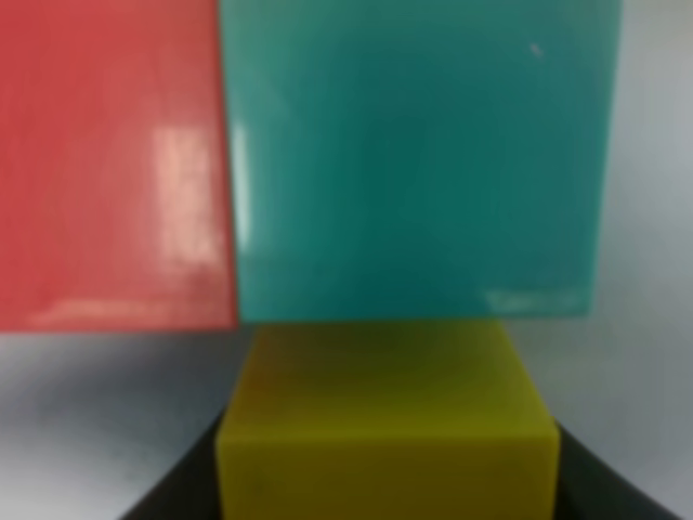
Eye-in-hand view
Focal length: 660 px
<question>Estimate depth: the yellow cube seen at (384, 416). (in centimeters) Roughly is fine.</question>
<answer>8 cm or so.</answer>
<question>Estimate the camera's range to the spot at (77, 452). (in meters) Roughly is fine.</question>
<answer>Approximately 0.12 m.</answer>
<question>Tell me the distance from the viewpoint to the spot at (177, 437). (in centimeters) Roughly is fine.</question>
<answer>I'd say 12 cm.</answer>
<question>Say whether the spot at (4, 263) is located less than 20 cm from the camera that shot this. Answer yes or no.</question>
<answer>Yes</answer>
